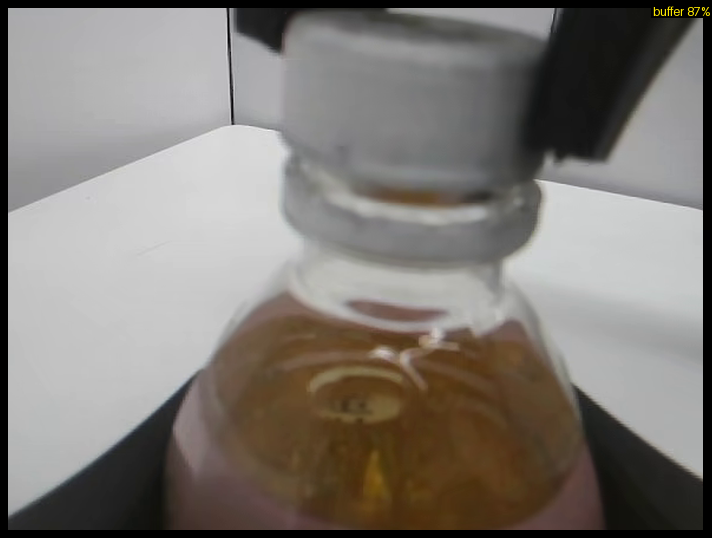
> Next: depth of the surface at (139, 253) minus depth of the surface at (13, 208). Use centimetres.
-11.0cm.
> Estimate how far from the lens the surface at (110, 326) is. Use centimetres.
34.5cm.
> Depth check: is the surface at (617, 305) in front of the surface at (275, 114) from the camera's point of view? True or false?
True.
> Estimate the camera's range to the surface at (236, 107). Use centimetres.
71.7cm.
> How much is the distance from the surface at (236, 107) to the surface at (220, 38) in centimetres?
8.3cm.
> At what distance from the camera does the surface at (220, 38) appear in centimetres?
67.2cm.
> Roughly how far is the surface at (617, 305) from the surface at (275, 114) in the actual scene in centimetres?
46.2cm.
